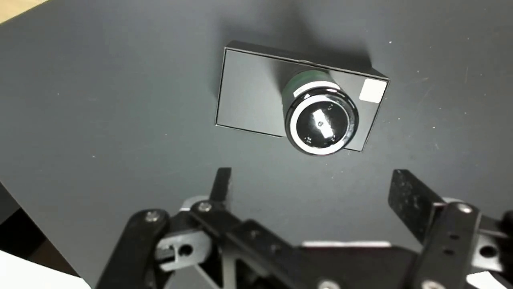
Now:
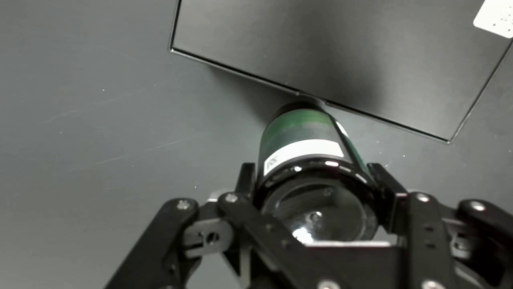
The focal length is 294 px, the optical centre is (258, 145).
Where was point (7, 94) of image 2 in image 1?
[107, 136]
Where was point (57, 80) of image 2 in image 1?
[138, 128]
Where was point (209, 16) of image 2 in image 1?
[235, 115]
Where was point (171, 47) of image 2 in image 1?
[216, 123]
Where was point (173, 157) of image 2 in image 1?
[206, 172]
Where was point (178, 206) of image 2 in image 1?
on the gripper
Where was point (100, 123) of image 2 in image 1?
[163, 153]
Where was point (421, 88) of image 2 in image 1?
hidden
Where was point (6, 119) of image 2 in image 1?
[104, 149]
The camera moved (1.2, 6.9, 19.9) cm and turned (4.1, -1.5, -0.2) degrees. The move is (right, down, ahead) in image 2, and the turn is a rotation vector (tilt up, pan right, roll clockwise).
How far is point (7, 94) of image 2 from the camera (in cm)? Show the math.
In image 1: (107, 136)
Lens distortion: small
Corrected for the turn = (107, 136) rotated by (-4.1, 1.5, 0.2) degrees = (117, 157)
Parallax in x = 117 - 7 = 110 px
Pixels from centre = 117 - 258 = -141 px
Depth = (focal length * move right - pixels from centre * move ahead) / parallax = (294 * 1.2 - (-141) * 19.9) / 110 = (352.8 - (-2805.9)) / 110 = 3158.7 / 110 = 28.7 cm
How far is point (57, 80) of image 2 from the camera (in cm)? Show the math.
In image 1: (138, 128)
Lens distortion: small
Corrected for the turn = (138, 128) rotated by (-4.1, 1.5, 0.2) degrees = (147, 149)
Parallax in x = 147 - 57 = 90 px
Pixels from centre = 147 - 258 = -111 px
Depth = (focal length * move right - pixels from centre * move ahead) / parallax = (294 * 1.2 - (-111) * 19.9) / 90 = (352.8 - (-2208.9)) / 90 = 2561.7 / 90 = 28.5 cm
